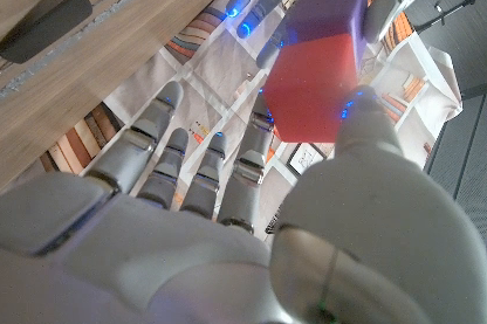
Q: width of the red block at (311,81) (millimetres)?
A: 43 millimetres, roughly.
Q: For this image, determine the depth of the red block at (311,81). In millimetres, please.
A: 123 millimetres, roughly.
